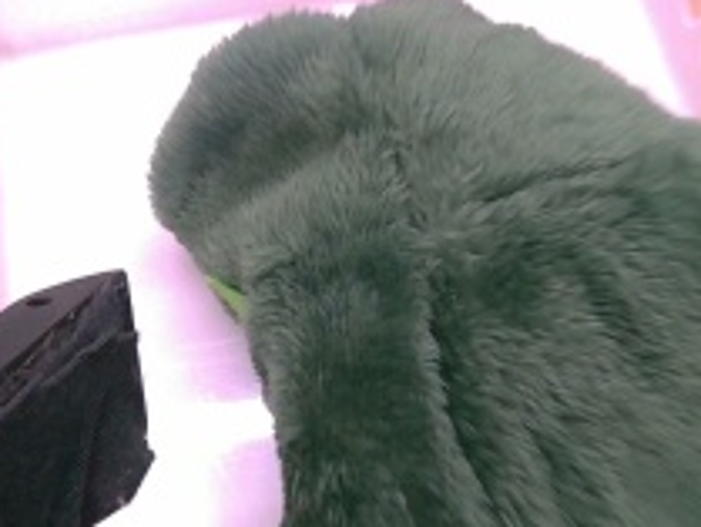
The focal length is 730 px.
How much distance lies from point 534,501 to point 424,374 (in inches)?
0.92

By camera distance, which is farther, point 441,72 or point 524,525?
point 441,72

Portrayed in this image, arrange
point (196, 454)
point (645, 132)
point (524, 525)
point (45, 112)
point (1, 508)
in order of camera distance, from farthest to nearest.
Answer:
point (45, 112) > point (196, 454) > point (645, 132) > point (524, 525) > point (1, 508)

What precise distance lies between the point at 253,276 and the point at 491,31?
6.5 cm

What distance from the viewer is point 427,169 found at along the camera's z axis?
117 mm

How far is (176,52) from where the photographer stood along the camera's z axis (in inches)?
8.60

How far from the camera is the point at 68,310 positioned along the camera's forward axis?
0.265 ft

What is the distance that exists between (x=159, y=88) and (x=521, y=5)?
0.359ft

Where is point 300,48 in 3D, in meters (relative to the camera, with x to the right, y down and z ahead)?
(-0.009, -0.039, 0.135)

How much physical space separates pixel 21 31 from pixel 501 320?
17.3 centimetres

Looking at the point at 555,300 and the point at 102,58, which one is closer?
the point at 555,300

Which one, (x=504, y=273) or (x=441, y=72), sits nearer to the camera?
(x=504, y=273)

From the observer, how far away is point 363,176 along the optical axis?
12.0 centimetres

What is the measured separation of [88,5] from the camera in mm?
212

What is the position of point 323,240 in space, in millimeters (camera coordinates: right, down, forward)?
(-4, -4, 117)

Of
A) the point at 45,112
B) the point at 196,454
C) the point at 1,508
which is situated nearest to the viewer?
the point at 1,508

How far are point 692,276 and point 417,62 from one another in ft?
0.194

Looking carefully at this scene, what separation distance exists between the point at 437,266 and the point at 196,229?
0.069 meters

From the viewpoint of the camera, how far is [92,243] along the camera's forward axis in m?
0.195

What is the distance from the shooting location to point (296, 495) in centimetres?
11.1

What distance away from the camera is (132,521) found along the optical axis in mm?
167

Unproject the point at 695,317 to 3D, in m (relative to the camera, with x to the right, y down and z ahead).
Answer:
(0.054, 0.008, 0.108)

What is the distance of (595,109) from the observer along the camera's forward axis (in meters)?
0.123
